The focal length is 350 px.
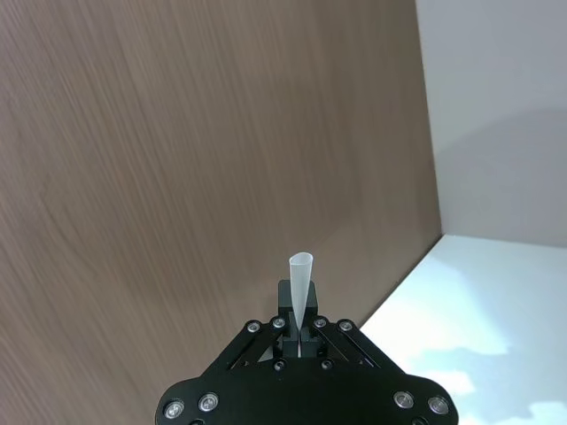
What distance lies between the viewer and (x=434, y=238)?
815 mm

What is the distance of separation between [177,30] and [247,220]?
0.211 m

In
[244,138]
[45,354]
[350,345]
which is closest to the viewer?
[350,345]

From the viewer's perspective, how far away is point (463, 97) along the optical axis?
62.3cm

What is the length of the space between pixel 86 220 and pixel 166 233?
0.246 ft

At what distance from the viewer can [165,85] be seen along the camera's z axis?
330 mm

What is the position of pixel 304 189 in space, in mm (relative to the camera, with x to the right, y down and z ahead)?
(30, -35, 483)

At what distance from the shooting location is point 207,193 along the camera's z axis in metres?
0.376

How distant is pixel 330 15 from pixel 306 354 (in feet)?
1.527

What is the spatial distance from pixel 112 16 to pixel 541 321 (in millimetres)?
686

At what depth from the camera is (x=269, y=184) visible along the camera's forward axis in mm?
437

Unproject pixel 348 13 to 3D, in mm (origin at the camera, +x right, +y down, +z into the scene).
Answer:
(95, -289, 499)

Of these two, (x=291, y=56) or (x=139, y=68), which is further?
(x=291, y=56)

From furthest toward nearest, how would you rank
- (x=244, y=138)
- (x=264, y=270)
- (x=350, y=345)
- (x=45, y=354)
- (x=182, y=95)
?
(x=264, y=270) → (x=244, y=138) → (x=182, y=95) → (x=45, y=354) → (x=350, y=345)

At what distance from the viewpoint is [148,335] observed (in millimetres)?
344

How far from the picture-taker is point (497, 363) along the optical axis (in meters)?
0.481

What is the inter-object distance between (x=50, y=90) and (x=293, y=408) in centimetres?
28.9

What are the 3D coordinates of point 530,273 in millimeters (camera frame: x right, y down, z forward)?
(464, 110, 647)

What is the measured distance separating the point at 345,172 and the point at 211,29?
0.284 metres

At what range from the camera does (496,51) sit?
0.547 metres

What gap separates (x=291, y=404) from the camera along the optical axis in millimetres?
113

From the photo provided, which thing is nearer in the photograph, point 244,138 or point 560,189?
point 244,138

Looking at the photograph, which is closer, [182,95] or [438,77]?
[182,95]
